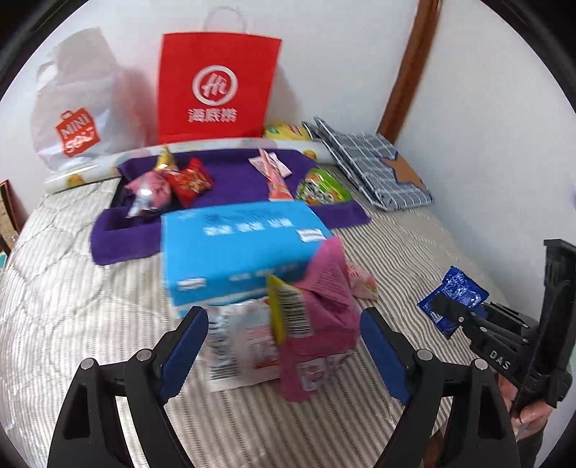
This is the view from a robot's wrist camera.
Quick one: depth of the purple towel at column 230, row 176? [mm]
around 356 mm
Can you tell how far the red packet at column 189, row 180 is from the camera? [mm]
around 273 mm
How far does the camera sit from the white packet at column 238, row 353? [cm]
around 14.9 cm
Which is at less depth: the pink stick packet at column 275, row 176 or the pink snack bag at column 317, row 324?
the pink snack bag
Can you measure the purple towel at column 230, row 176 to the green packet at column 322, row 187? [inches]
around 6.5 in
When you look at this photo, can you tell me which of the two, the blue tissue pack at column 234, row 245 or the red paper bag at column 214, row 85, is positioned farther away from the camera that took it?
the red paper bag
